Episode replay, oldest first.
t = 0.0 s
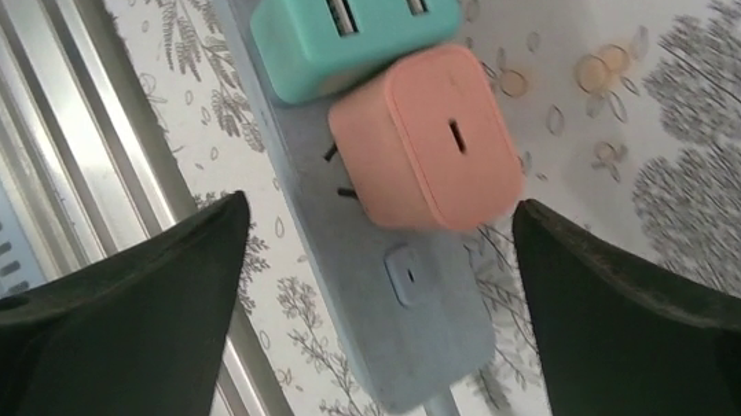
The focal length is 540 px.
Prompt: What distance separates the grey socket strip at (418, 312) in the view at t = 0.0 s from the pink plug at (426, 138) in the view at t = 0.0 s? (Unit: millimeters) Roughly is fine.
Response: 60 mm.

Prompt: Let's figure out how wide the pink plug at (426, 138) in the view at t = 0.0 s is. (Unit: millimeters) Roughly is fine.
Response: 42 mm.

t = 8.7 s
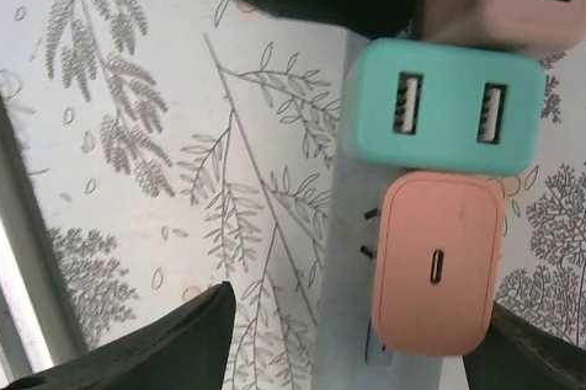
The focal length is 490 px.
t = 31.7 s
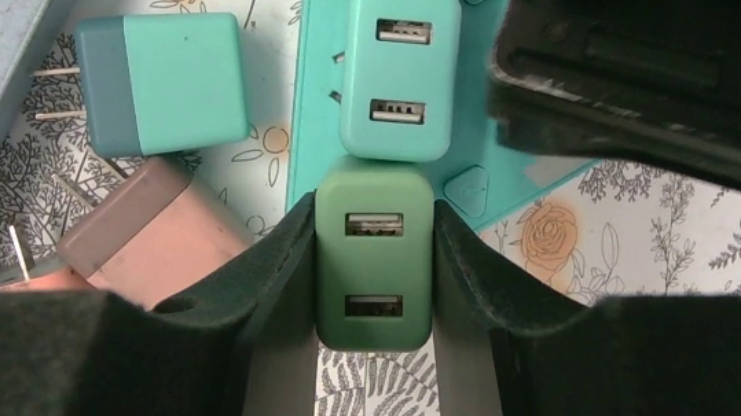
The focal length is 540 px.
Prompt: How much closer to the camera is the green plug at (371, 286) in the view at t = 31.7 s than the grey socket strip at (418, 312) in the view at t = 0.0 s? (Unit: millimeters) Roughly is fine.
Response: 42 mm.

